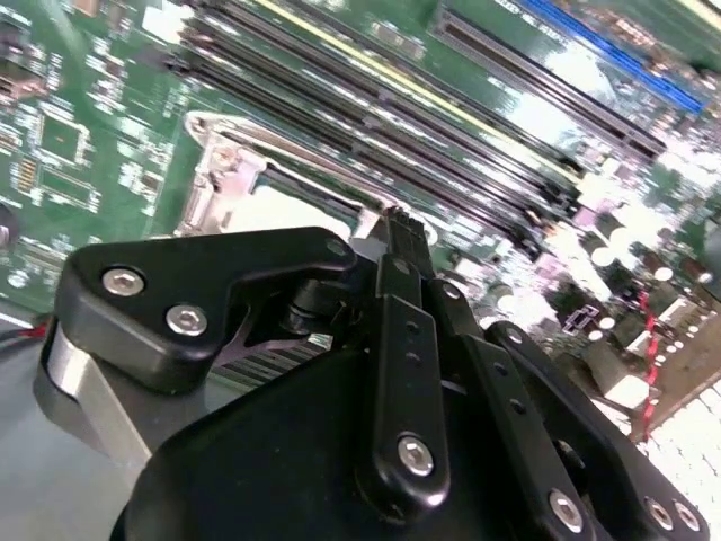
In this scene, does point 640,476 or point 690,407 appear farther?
point 690,407

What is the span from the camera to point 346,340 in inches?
4.16

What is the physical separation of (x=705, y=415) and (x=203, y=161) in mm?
209

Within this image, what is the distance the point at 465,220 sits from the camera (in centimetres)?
17.5

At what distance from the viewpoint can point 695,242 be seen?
0.585ft

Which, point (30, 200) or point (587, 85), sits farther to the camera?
point (30, 200)

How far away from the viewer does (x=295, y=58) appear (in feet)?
0.478

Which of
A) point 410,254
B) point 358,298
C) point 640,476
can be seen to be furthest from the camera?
point 410,254

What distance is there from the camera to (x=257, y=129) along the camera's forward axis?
159 millimetres

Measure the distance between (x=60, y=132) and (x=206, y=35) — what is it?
0.232ft

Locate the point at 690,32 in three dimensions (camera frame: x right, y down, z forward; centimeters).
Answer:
(6.8, -4.9, 9.1)

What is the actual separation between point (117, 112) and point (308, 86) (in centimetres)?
7.0

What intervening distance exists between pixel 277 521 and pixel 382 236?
10.5 centimetres

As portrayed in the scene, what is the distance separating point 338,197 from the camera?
0.554ft

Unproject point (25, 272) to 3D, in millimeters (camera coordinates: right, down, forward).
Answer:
(-148, 2, 195)

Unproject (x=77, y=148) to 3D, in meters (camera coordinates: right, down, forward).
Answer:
(-0.106, -0.045, 0.166)

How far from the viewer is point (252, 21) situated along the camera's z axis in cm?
14.0

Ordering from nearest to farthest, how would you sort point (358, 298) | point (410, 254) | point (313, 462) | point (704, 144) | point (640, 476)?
point (313, 462), point (640, 476), point (358, 298), point (410, 254), point (704, 144)

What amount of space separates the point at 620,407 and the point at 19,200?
0.862 feet

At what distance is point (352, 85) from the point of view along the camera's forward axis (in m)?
0.150

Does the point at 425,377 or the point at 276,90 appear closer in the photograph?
the point at 425,377

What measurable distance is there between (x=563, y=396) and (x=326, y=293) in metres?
0.061

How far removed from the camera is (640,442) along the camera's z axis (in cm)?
18.3
